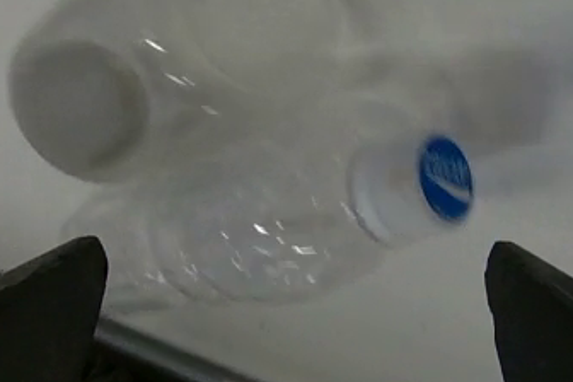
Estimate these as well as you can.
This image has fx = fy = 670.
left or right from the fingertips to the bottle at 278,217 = left
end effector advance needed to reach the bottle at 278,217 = 0.088 m
